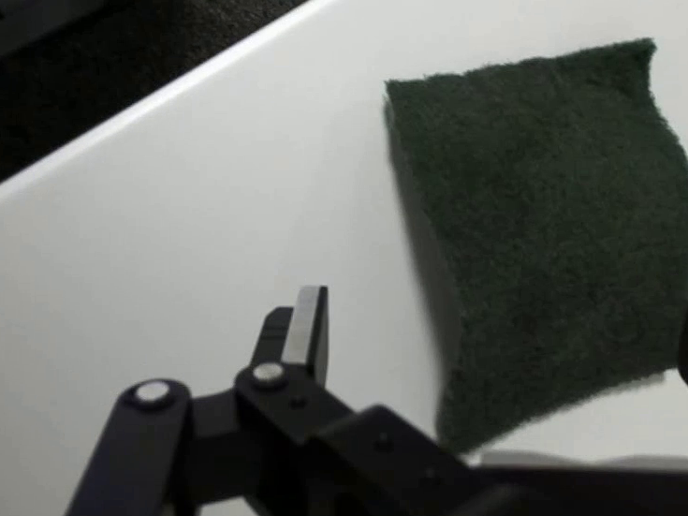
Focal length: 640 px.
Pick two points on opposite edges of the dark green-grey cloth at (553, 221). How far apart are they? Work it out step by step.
True span ≈ 14.1 cm
Opposite edges: (528, 60), (581, 400)
Span in the image = sqrt((581 - 528)^2 + (400 - 60)^2) = 344 px
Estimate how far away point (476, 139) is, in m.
0.220
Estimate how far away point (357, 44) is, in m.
0.217
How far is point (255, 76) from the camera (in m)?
0.205
